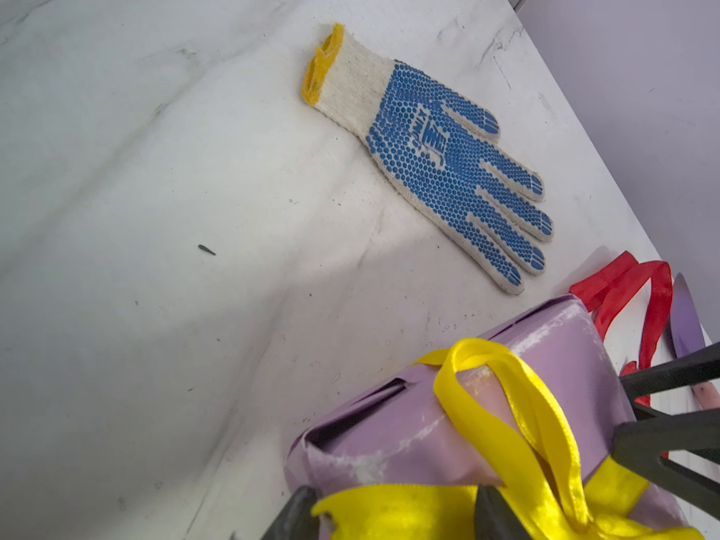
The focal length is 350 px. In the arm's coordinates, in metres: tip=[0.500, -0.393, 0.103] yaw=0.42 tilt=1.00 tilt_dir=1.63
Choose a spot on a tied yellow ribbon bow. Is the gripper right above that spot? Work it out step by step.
Tied yellow ribbon bow: at (560, 486)
Going straight down, the gripper lands at: (403, 505)
Gap right in the picture ~ 0.048 m
Gap up in the picture ~ 0.004 m
Picture right, in the arm's axes = (cos(yaw), sin(yaw)) = (cos(0.42), sin(0.42)) = (0.913, 0.408)
Picture up, in the arm's axes = (-sin(yaw), cos(yaw)) = (-0.408, 0.913)
Move = gap right * picture right + gap up * picture up = 0.048 * (0.913, 0.408) + 0.004 * (-0.408, 0.913) = (0.042, 0.023) m
New position = tip + move = (0.500, -0.393) + (0.042, 0.023) = (0.542, -0.370) m
Length of the move = sqrt(0.042**2 + 0.023**2) = 0.048 m
Lined up (within 0.02 m)? 0.048 >= 0.02, so no
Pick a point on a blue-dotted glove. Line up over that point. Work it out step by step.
Blue-dotted glove: at (441, 156)
Going straight down, the gripper lands at: (403, 505)
Gap right in the picture ~ 0.063 m
Gap up in the picture ~ 0.206 m
Picture right, in the arm's axes = (cos(yaw), sin(yaw)) = (cos(0.42), sin(0.42)) = (0.913, 0.408)
Picture up, in the arm's axes = (-sin(yaw), cos(yaw)) = (-0.408, 0.913)
Move = gap right * picture right + gap up * picture up = 0.063 * (0.913, 0.408) + 0.206 * (-0.408, 0.913) = (-0.027, 0.214) m
New position = tip + move = (0.500, -0.393) + (-0.027, 0.214) = (0.473, -0.179) m
Length of the move = sqrt((-0.027)**2 + 0.214**2) = 0.216 m
Already lined up (within 0.02 m)? 0.216 >= 0.02, so no
